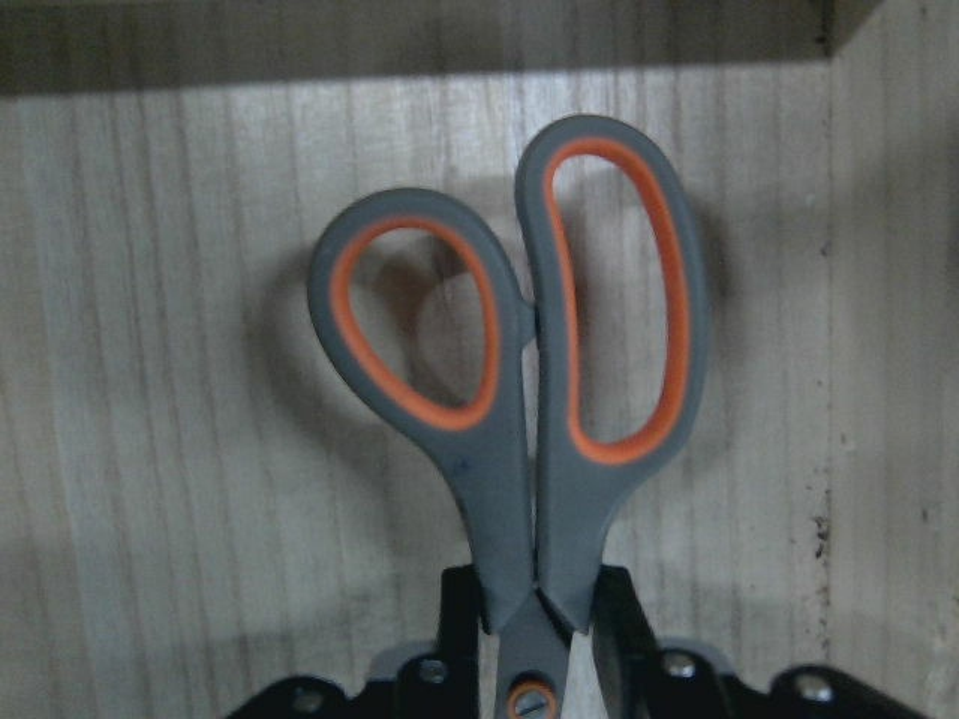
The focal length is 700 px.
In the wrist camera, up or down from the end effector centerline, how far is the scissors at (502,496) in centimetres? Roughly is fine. up: 3 centimetres
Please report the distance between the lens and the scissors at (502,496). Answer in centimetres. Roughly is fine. 14 centimetres
